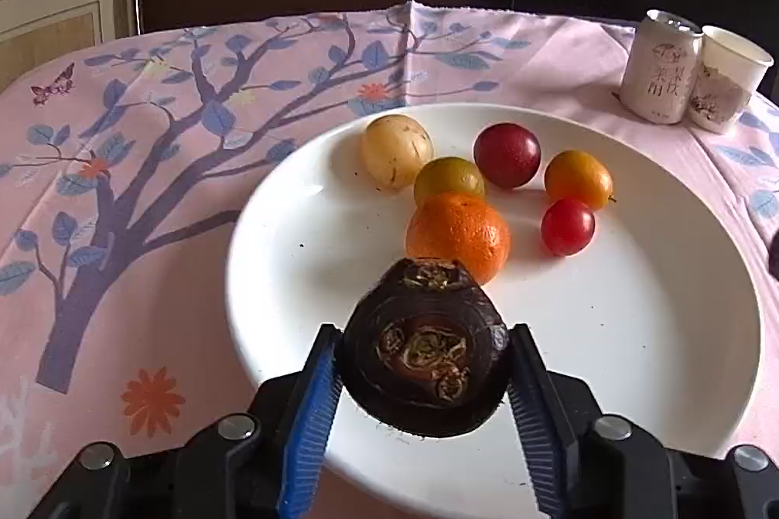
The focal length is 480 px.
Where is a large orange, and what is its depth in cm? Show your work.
Position in the image: (452, 227)
Edge pixels: (413, 215), (509, 252)
Size in the image = sqrt((509 - 413)^2 + (252 - 215)^2) = 103 px
True size: about 4.6 cm
Distance = focal length * true size / size in the image = 480 * 4.6 / 103 = 21.4 cm
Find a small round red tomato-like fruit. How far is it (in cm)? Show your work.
Position in the image: (507, 150)
Edge pixels: (489, 127), (527, 182)
Size in the image = sqrt((527 - 489)^2 + (182 - 127)^2) = 67 px
True size: about 3.9 cm
Distance = focal length * true size / size in the image = 480 * 3.9 / 67 = 27.9 cm
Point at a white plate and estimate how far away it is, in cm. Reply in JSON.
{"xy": [654, 314], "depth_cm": 22.1}
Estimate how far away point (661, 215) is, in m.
0.261
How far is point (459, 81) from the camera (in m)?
0.397
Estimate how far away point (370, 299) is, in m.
0.116
